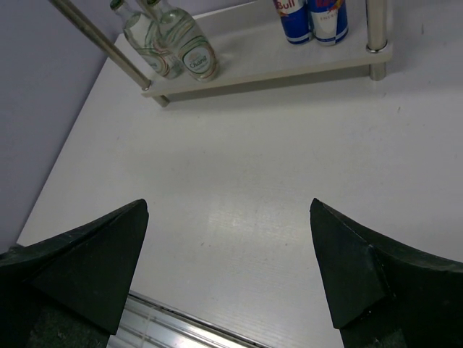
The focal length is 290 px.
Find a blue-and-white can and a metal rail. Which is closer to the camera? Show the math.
Blue-and-white can: at (328, 14), depth ≈ 40.4 cm
Metal rail: at (111, 52), depth ≈ 53.8 cm
Depths: 40.4 < 53.8
Closer to the camera: blue-and-white can
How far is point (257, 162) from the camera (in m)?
0.50
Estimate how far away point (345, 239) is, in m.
0.10
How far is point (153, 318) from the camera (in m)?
0.47
